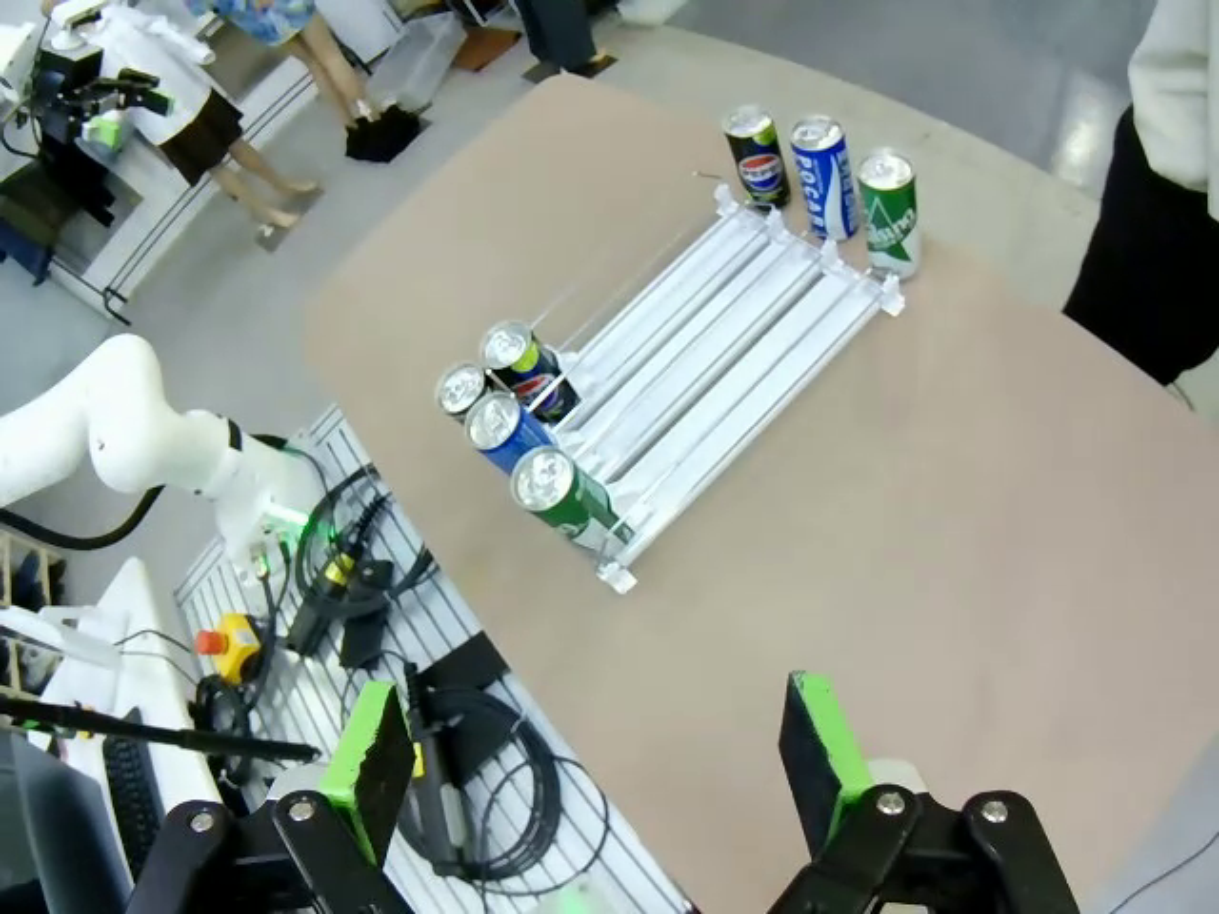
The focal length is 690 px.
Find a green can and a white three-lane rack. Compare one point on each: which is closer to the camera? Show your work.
Green can: at (553, 486), depth ≈ 50.5 cm
White three-lane rack: at (705, 357), depth ≈ 66.1 cm
Compare the depths: 50.5 < 66.1
Closer to the camera: green can
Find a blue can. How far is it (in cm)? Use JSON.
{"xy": [819, 138], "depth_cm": 55.9}
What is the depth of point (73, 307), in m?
3.065
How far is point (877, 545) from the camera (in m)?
0.535
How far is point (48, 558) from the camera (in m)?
2.640
